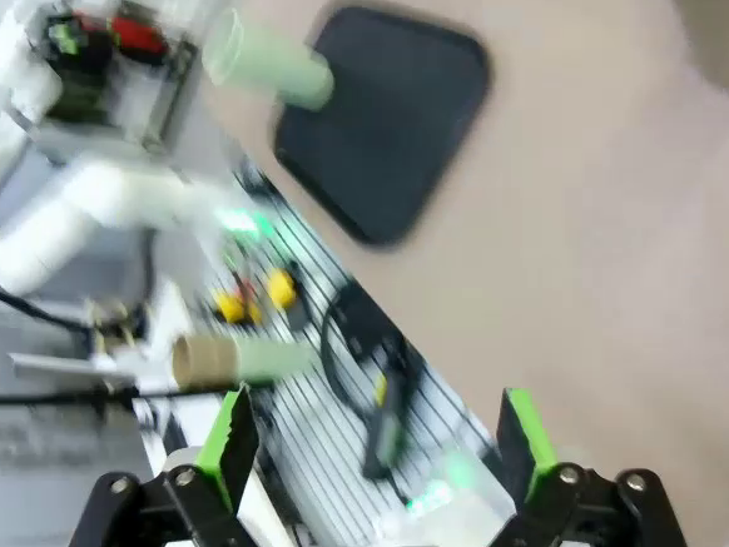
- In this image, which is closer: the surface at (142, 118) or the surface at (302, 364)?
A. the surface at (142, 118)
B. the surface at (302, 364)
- B
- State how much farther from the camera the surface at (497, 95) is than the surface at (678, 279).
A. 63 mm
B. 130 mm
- B
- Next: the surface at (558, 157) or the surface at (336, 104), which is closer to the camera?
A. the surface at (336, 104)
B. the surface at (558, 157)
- B
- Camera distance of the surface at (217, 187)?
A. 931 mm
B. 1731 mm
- A
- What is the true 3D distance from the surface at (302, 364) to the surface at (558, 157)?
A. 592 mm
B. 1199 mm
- A
